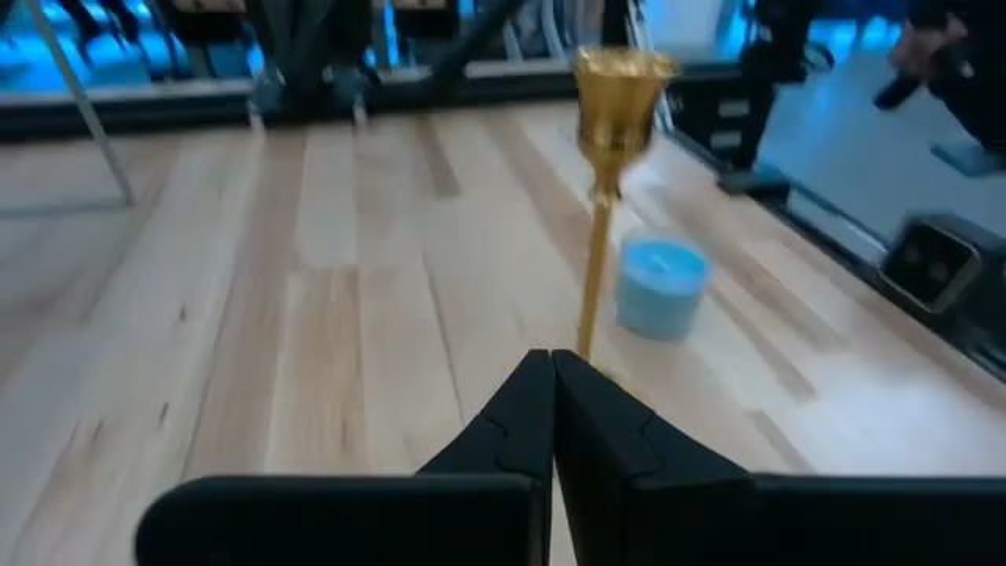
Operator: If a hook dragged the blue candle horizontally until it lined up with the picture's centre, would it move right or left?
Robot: left
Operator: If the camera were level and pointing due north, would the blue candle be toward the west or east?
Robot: east
